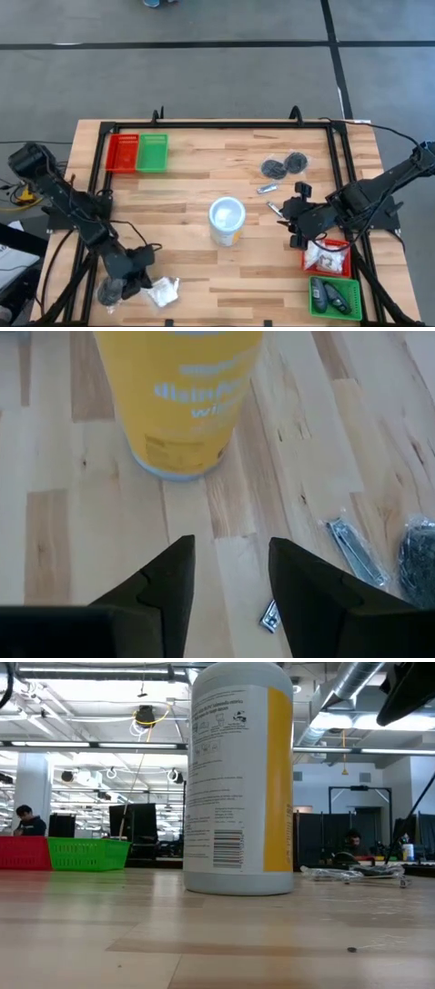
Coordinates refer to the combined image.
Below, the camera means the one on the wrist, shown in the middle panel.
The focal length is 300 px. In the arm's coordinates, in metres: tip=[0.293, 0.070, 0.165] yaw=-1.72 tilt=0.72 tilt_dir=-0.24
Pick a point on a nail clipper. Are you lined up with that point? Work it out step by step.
Nail clipper: pixel (353, 549)
Spot straight below the gripper: (200, 581)
Error right in the picture: about 0.154 m
Error up in the picture: about 0.031 m
Picture right, in the arm's axes = (cos(yaw), sin(yaw)) = (cos(-1.72), sin(-1.72)) = (-0.149, -0.989)
Picture up, in the arm's axes = (-sin(yaw), cos(yaw)) = (0.989, -0.149)
Move = error right * picture right + error up * picture up = 0.154 * (-0.149, -0.989) + 0.031 * (0.989, -0.149) = (0.008, -0.157) m
New position = tip + move = (0.293, 0.070) + (0.008, -0.157) = (0.301, -0.087) m
Length of the move = sqrt(0.008^2 + (-0.157)^2) = 0.157 m
Lined up (within 0.02 m)? 0.157 >= 0.02, so no
